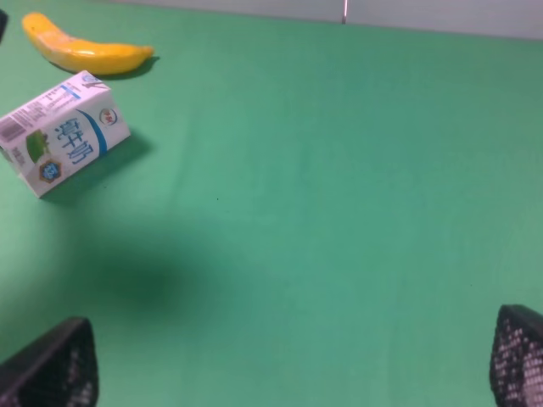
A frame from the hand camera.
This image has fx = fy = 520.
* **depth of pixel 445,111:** 55.9 cm
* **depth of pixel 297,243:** 44.6 cm
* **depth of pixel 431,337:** 38.7 cm
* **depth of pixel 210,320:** 40.0 cm
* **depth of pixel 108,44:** 59.9 cm
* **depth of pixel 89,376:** 10.7 cm
